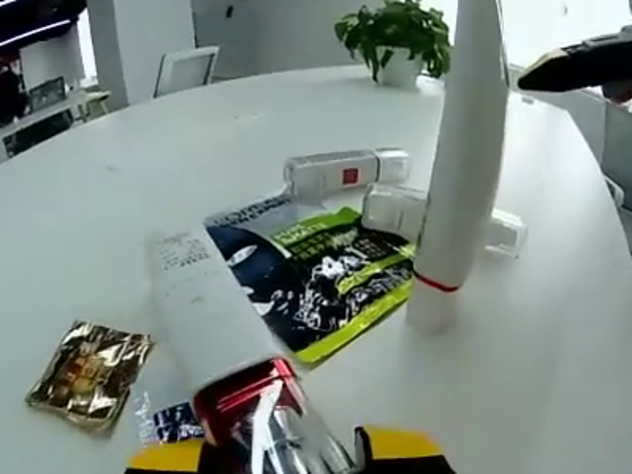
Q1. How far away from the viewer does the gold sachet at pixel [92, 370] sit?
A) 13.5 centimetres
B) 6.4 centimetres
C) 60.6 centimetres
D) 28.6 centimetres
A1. A

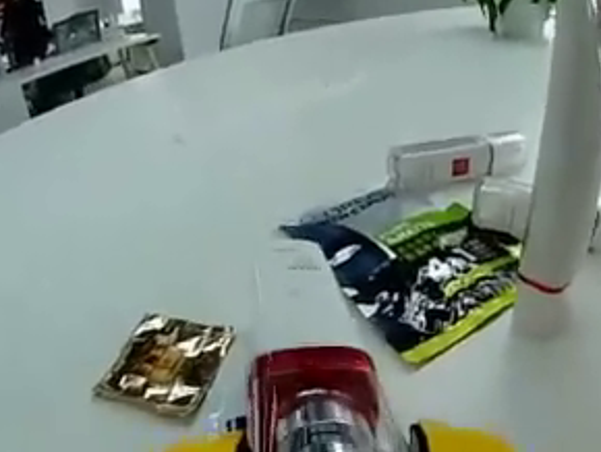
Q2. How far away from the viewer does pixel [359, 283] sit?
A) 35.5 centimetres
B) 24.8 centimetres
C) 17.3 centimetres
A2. B

